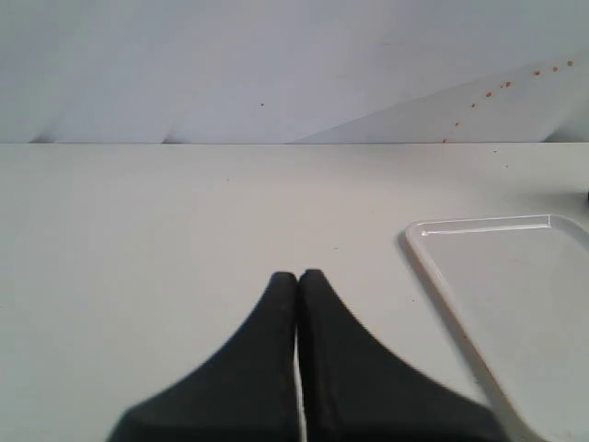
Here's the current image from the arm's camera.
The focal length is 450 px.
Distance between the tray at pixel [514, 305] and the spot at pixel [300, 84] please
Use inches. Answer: 15.1
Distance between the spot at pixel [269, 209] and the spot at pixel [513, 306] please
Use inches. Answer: 10.6
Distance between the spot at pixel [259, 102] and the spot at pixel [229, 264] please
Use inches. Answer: 10.9
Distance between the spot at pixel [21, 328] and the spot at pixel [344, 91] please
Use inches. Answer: 18.5
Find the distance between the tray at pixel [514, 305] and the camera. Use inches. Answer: 15.6
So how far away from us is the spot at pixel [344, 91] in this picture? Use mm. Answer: 636
